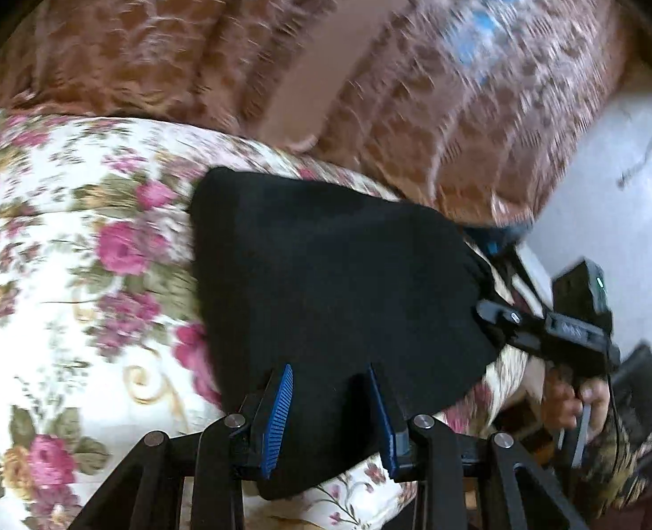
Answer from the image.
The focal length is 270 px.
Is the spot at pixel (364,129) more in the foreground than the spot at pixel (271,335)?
nope

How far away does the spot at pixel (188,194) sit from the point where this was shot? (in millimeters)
272

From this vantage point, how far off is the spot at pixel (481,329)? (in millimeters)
207

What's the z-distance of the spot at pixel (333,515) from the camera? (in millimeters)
122

